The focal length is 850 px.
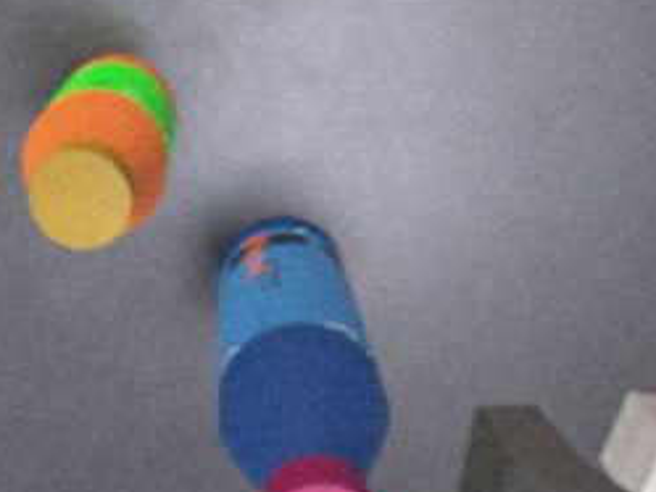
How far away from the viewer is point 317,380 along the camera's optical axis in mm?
249

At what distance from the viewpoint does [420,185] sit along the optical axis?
0.368 metres

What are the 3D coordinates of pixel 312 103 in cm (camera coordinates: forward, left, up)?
(35.0, 0.7, 5.6)

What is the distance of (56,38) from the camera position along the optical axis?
32.8cm

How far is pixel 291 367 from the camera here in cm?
25.2

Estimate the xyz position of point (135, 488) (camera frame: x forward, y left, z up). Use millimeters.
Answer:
(410, 96, -122)

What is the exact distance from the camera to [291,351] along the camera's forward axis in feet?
0.839

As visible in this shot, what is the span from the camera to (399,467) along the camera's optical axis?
1.381 feet

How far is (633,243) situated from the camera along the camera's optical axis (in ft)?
1.275

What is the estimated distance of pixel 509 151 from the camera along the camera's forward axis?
0.367m
